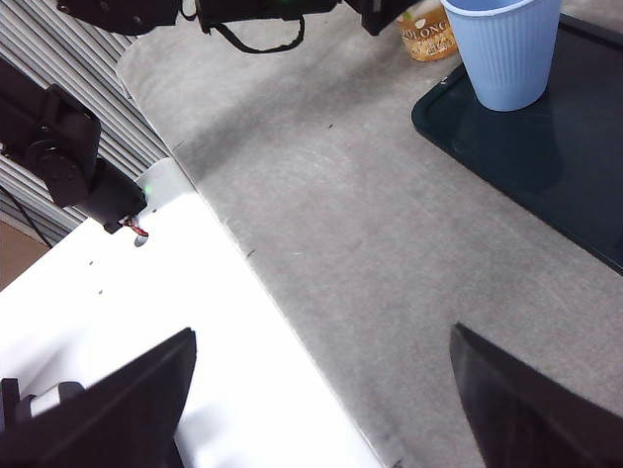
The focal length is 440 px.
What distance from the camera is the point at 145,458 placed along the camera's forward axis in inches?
3.79

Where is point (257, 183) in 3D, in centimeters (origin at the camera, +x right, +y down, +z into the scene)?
(-5.6, -5.2, 46.3)

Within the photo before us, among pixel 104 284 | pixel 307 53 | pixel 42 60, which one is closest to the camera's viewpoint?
pixel 104 284

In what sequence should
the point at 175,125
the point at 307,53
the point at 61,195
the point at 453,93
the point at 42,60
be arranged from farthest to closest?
the point at 42,60, the point at 175,125, the point at 307,53, the point at 61,195, the point at 453,93

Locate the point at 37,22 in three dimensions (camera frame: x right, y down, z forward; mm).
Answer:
(-716, -554, 1178)

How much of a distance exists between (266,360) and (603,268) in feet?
0.81

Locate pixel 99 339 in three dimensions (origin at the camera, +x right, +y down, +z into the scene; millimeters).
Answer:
(-210, 105, 449)

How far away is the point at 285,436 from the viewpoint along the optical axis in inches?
12.57

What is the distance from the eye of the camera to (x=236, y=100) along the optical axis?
1.814 ft

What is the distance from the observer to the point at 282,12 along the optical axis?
1.199 ft

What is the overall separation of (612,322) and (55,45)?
1.43m

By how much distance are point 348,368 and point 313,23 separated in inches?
17.21

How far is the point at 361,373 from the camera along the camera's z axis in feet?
1.04

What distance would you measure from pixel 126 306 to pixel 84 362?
0.212 feet

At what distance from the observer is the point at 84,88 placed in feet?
4.39

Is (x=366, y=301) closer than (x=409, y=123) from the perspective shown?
Yes

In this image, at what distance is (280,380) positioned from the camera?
1.123 feet

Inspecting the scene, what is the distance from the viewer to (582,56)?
0.36m

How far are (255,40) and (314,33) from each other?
0.314 feet

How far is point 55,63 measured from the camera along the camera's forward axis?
1258 mm

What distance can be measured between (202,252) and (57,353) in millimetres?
185

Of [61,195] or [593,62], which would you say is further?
[61,195]

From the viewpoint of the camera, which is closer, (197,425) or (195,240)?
(197,425)
